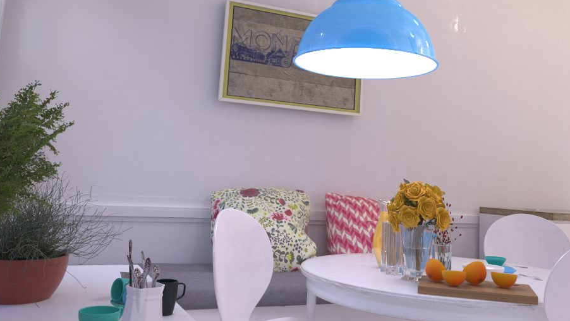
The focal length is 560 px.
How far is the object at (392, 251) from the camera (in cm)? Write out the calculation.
Endpoints: (389, 222), (386, 273)
Actual span ~ 19.3 cm
Span in the image = sqrt((389 - 386)**2 + (273 - 222)**2) = 51 px
Depth = focal length * actual span / span in the image = 560 * 19.3 / 51 = 211.9 cm
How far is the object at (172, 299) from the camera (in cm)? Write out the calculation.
Endpoints: (169, 278), (169, 315)
Actual span ~ 8.8 cm
Span in the image = 315 - 278 = 37 px
Depth = focal length * actual span / span in the image = 560 * 8.8 / 37 = 133.2 cm
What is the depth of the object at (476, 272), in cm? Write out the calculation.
Endpoints: (425, 271), (516, 276)
Actual span ~ 28.9 cm
Span in the image = sqrt((516 - 425)**2 + (276 - 271)**2) = 91 px
Depth = focal length * actual span / span in the image = 560 * 28.9 / 91 = 177.8 cm
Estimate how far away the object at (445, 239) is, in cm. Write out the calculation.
Endpoints: (452, 217), (439, 261)
Actual span ~ 18.2 cm
Span in the image = sqrt((452 - 439)**2 + (261 - 217)**2) = 46 px
Depth = focal length * actual span / span in the image = 560 * 18.2 / 46 = 221.6 cm
